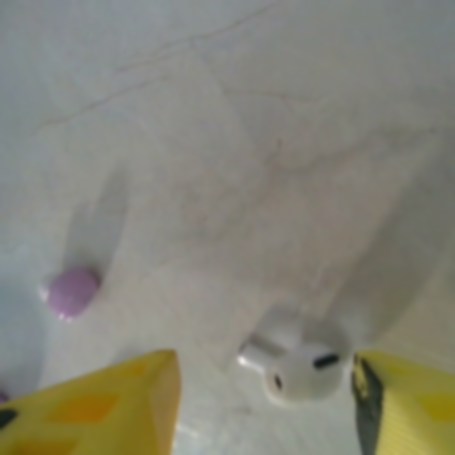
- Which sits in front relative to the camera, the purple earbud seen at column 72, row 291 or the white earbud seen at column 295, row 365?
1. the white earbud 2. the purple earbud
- 1.
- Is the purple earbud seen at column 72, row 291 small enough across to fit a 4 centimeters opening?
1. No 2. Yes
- 2.
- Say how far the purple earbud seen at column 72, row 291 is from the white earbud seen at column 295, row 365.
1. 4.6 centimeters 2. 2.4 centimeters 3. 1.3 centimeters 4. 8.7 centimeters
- 4.
